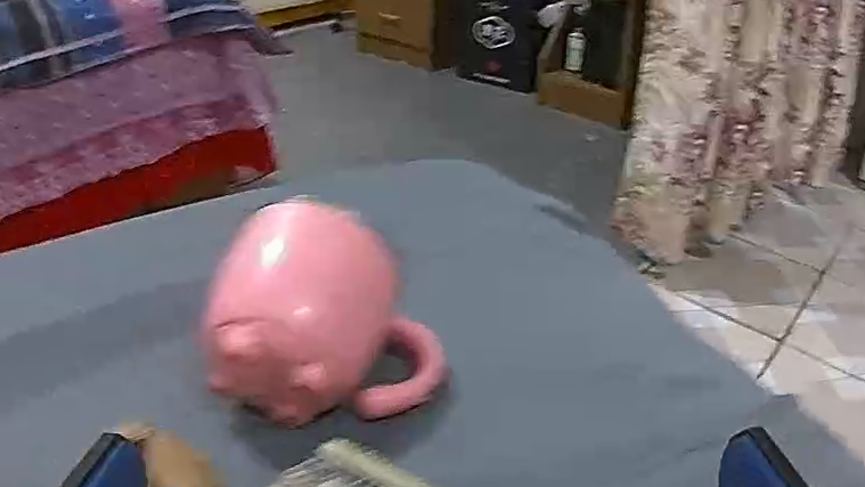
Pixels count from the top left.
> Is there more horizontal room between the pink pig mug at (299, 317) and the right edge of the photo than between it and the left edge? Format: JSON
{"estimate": "yes"}
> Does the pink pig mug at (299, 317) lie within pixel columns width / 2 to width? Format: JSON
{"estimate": "no"}
